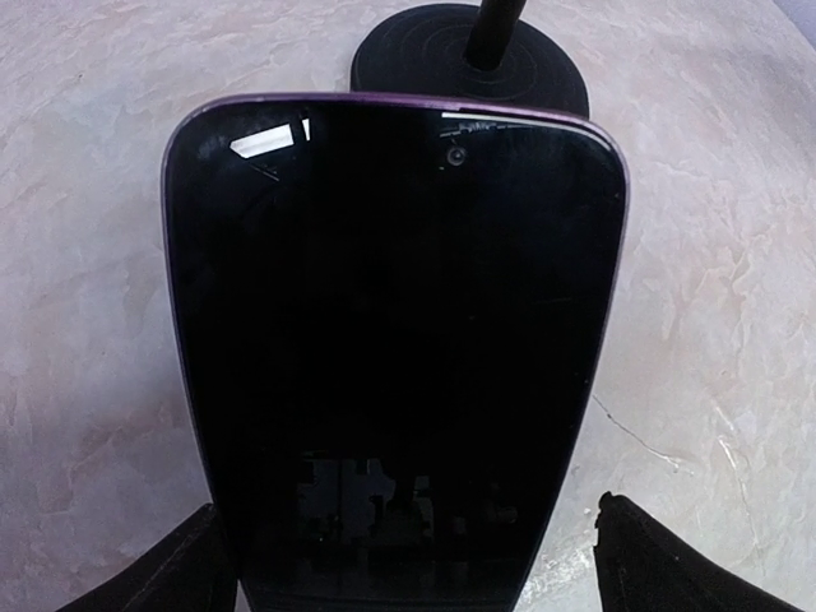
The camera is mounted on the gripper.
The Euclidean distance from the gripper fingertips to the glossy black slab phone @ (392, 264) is 6 cm.
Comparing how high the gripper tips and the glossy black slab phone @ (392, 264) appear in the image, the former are lower.
